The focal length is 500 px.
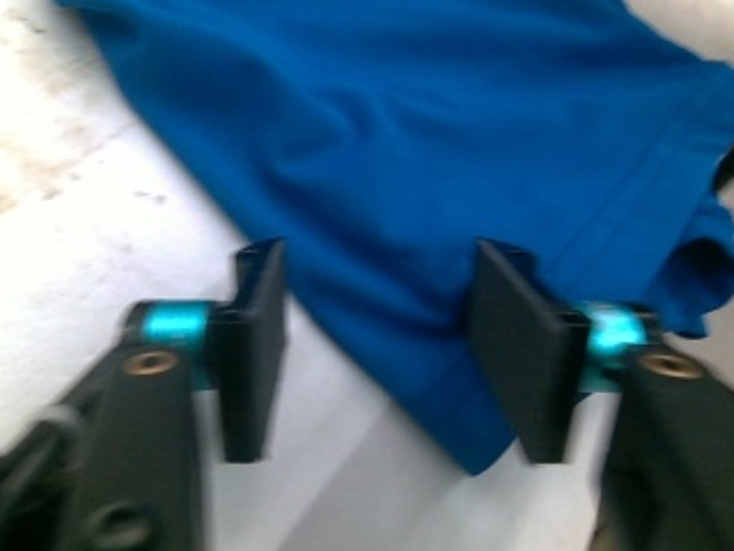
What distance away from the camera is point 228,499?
94mm

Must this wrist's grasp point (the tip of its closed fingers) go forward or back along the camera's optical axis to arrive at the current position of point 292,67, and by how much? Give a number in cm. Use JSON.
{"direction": "forward", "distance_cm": 1.8}

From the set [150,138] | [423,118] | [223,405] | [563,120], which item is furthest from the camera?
[563,120]

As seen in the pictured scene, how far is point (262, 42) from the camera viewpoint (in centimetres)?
13.1

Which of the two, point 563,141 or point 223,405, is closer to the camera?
point 223,405

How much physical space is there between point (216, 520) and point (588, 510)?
3.31 inches

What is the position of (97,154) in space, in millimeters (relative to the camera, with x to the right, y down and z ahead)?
(-66, -29, 117)

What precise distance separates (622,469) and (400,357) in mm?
43

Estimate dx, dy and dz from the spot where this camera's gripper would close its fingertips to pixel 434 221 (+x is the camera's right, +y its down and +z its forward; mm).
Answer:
(14, -20, 7)

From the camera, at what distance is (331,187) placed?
0.367ft

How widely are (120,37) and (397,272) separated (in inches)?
3.62

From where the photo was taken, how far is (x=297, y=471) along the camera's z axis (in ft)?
0.329

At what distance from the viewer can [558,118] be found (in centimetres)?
16.8

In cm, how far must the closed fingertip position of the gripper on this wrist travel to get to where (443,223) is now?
2.7

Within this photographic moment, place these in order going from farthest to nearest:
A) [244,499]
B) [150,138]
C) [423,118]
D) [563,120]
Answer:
[563,120] → [423,118] → [150,138] → [244,499]

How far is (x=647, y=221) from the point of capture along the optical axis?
14.3 centimetres

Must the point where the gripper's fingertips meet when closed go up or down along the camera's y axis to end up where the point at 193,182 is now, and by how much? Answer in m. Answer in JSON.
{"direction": "up", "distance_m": 0.029}

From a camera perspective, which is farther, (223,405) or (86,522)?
(223,405)

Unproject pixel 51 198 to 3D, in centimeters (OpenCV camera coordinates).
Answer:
(-7.2, -1.7, 10.8)

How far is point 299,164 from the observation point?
11.4 cm

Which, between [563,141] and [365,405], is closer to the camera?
[365,405]

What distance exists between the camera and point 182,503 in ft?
0.155

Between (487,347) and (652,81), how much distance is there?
0.481 feet

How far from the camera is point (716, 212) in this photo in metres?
0.154

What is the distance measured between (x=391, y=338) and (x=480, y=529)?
46 millimetres

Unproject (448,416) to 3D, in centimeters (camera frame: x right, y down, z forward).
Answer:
(1.6, 2.7, 9.7)
